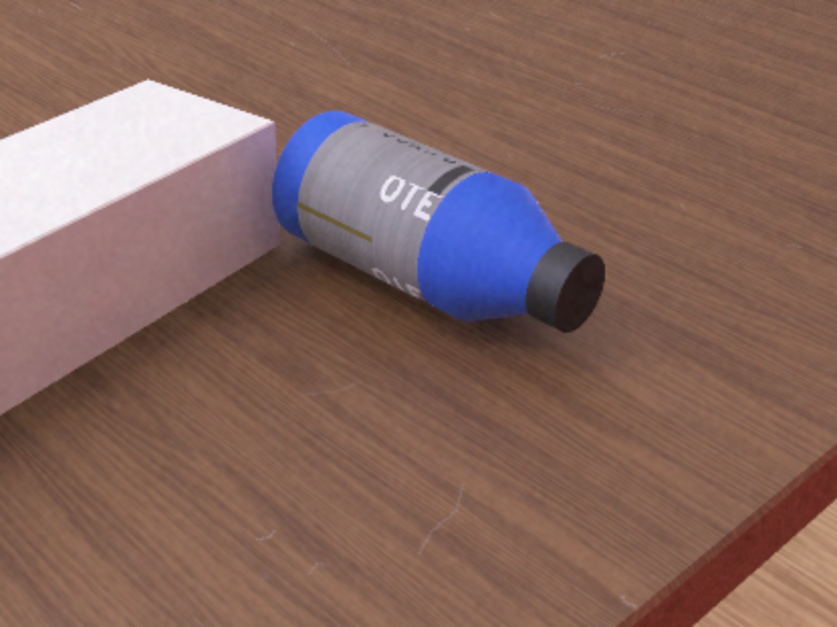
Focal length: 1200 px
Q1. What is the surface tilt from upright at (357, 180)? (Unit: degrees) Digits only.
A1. 44

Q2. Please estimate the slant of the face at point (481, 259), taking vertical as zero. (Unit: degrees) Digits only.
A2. 23

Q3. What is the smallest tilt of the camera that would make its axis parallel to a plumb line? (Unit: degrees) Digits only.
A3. 57

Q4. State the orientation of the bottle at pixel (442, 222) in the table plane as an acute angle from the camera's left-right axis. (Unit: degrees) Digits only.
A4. 42

